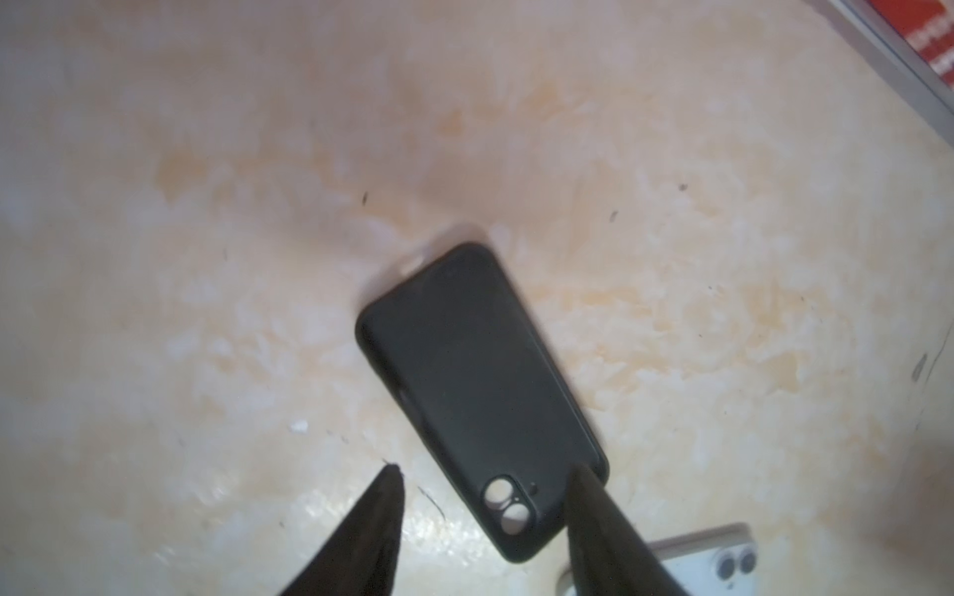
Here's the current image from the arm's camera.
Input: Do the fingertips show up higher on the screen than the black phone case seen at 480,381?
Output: No.
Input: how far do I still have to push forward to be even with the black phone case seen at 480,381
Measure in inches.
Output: 2.8 in.
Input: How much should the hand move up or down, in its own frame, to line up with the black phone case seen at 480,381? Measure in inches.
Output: Down by 0.9 in.
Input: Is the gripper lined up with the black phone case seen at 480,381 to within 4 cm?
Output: Yes.
